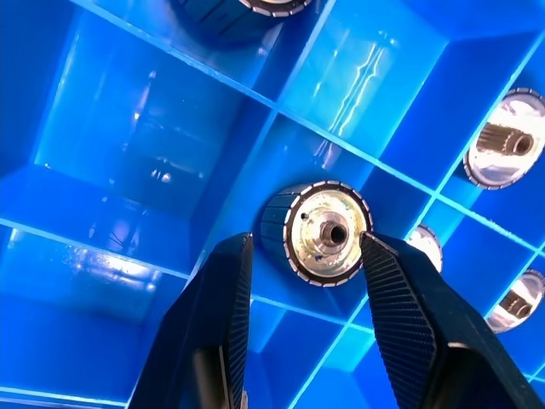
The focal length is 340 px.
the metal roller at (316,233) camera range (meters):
0.123
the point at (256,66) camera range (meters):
0.118
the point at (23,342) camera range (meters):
0.115
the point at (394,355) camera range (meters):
0.076
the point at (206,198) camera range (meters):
0.122
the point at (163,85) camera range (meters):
0.113
